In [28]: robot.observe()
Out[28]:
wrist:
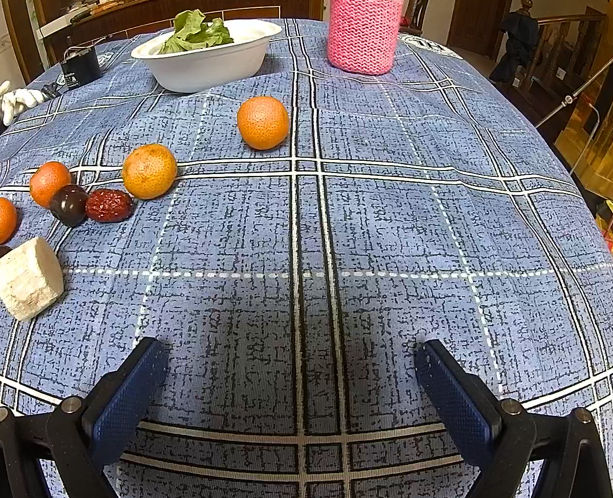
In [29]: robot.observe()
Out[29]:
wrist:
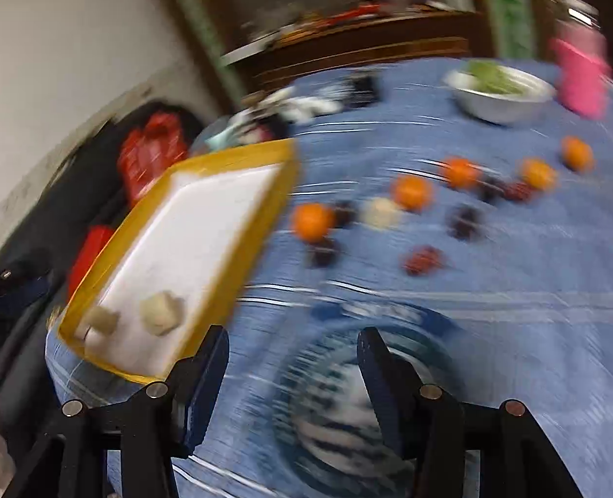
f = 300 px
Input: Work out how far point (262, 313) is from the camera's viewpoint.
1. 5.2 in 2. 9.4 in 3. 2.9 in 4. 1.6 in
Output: 2
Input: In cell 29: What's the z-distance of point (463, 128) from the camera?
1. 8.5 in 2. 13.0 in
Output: 2
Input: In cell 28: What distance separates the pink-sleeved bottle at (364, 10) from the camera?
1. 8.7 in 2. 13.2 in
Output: 1
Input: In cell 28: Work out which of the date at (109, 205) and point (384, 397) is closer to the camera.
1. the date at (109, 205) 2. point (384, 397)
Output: 2
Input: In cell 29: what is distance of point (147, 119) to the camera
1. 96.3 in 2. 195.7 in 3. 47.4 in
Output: 3
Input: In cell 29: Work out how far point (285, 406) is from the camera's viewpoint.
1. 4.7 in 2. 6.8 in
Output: 2
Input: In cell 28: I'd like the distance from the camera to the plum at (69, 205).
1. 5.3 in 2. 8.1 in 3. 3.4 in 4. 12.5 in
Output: 1
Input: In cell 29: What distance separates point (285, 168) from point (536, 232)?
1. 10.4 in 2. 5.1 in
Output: 1
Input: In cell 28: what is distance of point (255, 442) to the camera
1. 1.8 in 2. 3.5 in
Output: 2
